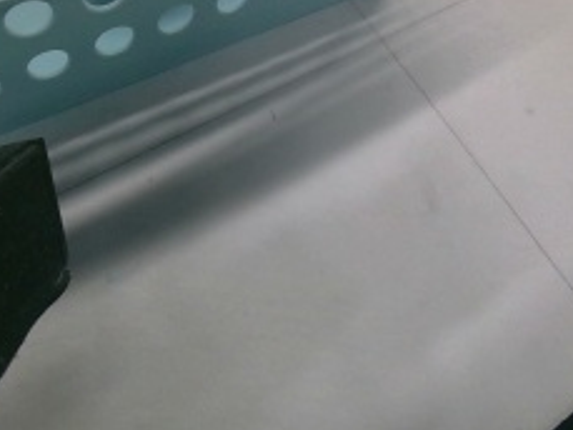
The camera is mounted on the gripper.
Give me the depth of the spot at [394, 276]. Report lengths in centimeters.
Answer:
13.6 centimeters or so.
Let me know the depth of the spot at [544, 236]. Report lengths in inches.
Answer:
The spot at [544, 236] sits about 5.7 inches away.
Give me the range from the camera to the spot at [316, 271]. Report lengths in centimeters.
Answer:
Its depth is about 13.3 centimeters.
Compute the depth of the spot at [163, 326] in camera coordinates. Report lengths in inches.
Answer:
4.9 inches, roughly.
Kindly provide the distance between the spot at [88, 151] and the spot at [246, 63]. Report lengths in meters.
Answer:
Straight line: 0.049 meters.
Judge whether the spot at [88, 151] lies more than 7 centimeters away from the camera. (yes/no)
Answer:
yes
